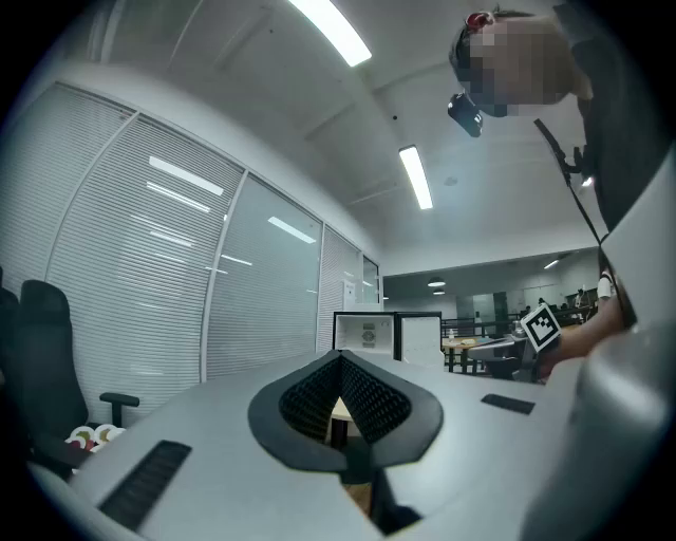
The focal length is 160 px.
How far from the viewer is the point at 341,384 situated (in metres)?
0.096

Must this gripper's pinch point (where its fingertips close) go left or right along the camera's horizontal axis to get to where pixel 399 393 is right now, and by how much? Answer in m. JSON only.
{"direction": "right", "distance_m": 0.019}

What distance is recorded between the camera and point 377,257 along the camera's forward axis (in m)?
3.542

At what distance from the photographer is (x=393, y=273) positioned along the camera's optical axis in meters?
3.484

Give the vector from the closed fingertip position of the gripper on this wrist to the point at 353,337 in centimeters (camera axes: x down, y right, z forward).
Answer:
(45.9, 11.8, 110.4)

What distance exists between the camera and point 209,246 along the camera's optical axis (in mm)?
944

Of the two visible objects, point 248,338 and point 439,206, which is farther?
point 439,206

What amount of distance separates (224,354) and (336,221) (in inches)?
82.98

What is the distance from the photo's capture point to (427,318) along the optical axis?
3.189 ft

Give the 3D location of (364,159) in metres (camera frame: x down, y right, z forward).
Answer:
(-1.784, 0.427, 2.151)

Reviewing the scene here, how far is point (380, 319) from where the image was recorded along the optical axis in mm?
1175

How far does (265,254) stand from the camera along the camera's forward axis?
1.334 metres

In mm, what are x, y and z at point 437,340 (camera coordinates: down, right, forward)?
(471, 700, 957)

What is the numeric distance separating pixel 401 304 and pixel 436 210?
229.9 centimetres

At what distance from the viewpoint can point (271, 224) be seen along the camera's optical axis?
1.413 metres

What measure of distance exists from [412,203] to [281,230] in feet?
8.644

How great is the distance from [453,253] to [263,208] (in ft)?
11.327

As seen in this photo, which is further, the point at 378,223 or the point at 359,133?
the point at 378,223

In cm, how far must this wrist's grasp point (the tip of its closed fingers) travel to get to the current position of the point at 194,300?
119.1

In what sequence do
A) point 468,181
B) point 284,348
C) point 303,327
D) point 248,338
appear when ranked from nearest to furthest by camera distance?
point 248,338, point 284,348, point 303,327, point 468,181

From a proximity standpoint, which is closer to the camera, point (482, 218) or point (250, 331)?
point (250, 331)

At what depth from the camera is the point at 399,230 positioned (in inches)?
141.39

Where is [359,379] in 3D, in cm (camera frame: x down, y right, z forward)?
(6.2, 1.3, 8.3)

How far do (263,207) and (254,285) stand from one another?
0.729 meters

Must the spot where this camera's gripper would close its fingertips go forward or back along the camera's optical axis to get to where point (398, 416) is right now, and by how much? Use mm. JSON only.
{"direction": "back", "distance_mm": 57}

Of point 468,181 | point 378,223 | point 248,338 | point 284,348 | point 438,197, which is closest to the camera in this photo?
point 248,338

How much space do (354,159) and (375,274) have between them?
2390mm
